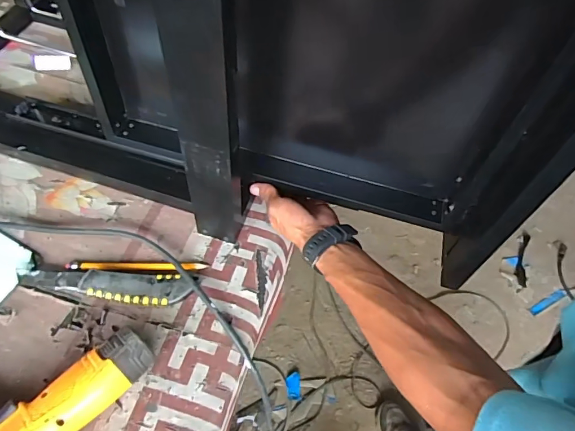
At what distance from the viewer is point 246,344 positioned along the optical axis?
475mm

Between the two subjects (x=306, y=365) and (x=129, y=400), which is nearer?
(x=129, y=400)

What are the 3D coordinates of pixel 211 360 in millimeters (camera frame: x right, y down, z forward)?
(-79, 152, 445)

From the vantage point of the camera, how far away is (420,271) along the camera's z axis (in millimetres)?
1385

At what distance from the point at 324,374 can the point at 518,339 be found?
0.607 m

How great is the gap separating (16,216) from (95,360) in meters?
0.240

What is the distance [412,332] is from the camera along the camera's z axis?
330 mm

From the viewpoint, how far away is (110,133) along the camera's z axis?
1.767 ft

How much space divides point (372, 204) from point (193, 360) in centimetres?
27.3

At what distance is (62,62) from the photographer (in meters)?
0.671

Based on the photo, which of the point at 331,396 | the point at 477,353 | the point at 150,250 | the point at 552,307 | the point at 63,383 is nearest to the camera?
the point at 477,353

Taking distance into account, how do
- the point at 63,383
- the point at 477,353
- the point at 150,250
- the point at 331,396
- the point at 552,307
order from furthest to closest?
the point at 552,307
the point at 331,396
the point at 150,250
the point at 63,383
the point at 477,353

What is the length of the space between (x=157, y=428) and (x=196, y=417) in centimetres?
3.7

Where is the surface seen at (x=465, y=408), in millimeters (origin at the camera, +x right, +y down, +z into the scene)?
(115, 124, 272)

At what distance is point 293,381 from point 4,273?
848 mm

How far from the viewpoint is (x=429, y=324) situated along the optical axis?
0.340 metres

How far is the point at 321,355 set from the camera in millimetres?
1201

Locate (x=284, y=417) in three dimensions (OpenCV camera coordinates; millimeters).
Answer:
(-7, 522, 1097)

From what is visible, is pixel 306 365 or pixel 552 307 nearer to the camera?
pixel 306 365

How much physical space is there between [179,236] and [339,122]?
26.2 centimetres

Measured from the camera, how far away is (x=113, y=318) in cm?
46.6

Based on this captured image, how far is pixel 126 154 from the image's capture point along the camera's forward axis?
0.558m

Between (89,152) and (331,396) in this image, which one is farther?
(331,396)
